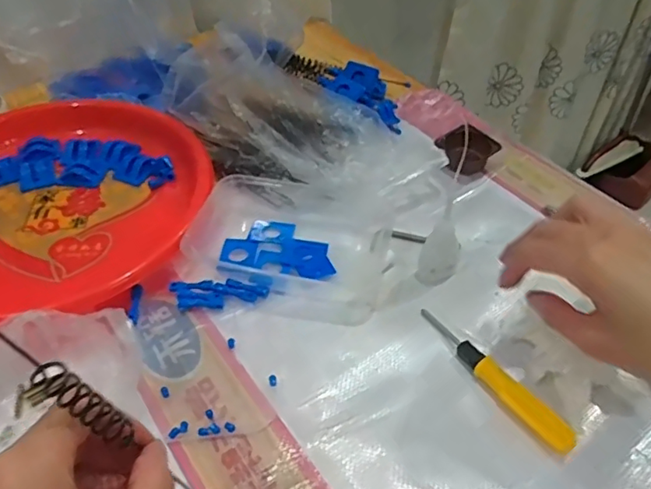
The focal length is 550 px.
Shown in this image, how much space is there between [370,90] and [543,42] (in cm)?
88.1

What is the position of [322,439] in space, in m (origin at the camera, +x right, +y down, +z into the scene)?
(-0.002, 0.136, 0.385)

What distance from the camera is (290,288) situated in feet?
1.550

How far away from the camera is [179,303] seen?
18.18 inches

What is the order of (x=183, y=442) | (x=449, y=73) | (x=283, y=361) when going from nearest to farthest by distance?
1. (x=183, y=442)
2. (x=283, y=361)
3. (x=449, y=73)

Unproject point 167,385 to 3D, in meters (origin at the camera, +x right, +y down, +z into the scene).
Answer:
(-0.118, 0.105, 0.414)

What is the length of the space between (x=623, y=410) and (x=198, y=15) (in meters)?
0.715

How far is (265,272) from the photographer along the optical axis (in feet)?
1.582

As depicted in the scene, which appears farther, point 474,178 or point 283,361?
point 474,178

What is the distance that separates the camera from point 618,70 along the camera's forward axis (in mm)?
1503

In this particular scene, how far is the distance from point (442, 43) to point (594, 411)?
0.981m

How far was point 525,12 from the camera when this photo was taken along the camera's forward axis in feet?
4.050

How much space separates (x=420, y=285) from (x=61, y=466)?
1.109 feet

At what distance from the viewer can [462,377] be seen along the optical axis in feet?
1.368

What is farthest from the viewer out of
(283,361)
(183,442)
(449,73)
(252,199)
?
(449,73)

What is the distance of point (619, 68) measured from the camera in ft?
4.915

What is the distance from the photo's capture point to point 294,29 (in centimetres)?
81.5

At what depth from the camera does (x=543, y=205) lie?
1.781 ft

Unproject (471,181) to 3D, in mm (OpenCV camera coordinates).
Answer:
(153, -66, 580)

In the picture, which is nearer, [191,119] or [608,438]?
[608,438]

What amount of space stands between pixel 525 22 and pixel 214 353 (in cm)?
115.8

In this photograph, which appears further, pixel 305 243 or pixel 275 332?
pixel 305 243

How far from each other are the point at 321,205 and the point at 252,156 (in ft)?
0.296
